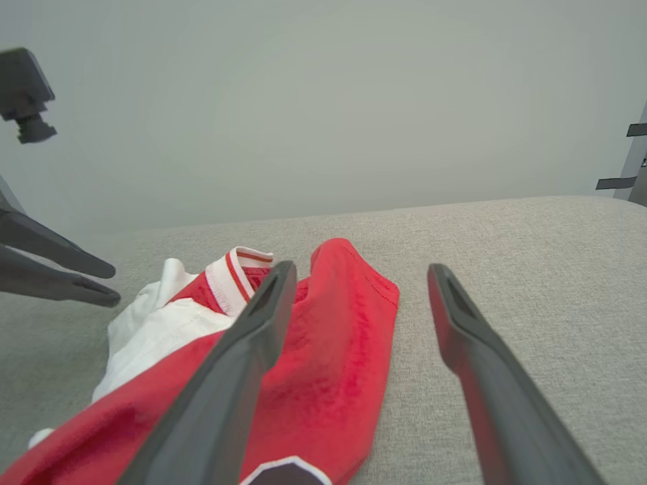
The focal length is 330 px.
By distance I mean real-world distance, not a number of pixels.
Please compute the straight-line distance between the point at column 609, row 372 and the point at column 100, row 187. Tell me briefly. roughly 797 millimeters
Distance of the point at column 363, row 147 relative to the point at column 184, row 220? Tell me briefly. Somewhere around 387 millimeters.
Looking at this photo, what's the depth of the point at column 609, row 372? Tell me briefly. Approximately 177 millimeters.
